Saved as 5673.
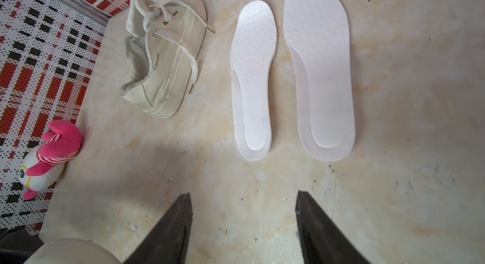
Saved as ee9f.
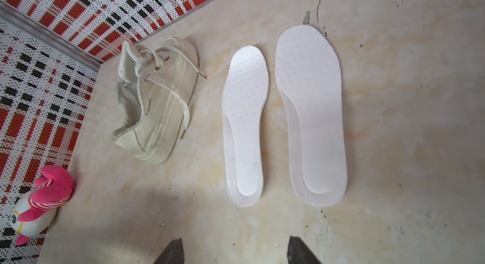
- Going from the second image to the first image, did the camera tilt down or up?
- down
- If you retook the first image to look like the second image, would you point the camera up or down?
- up
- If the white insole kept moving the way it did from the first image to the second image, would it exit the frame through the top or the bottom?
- the bottom
